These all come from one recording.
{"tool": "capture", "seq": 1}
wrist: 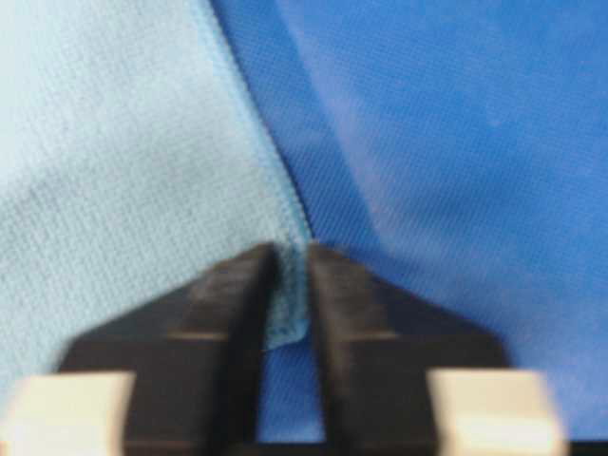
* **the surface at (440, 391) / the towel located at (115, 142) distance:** 11 centimetres
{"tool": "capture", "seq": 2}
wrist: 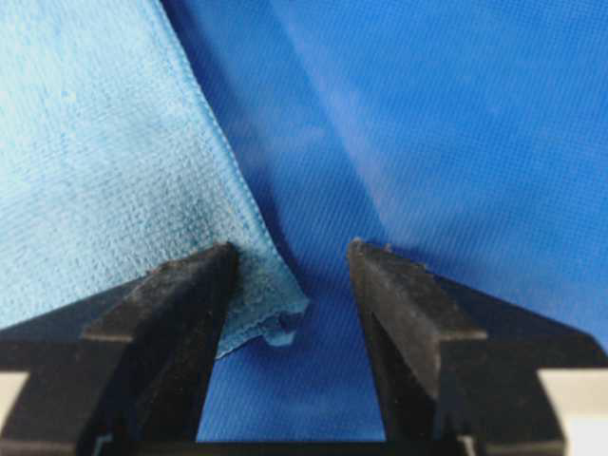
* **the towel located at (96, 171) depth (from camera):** 15 centimetres
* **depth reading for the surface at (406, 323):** 10 centimetres
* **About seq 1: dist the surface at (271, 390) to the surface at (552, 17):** 13 centimetres
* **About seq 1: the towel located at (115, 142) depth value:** 16 centimetres
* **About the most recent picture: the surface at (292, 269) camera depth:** 16 centimetres
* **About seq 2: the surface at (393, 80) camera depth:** 16 centimetres
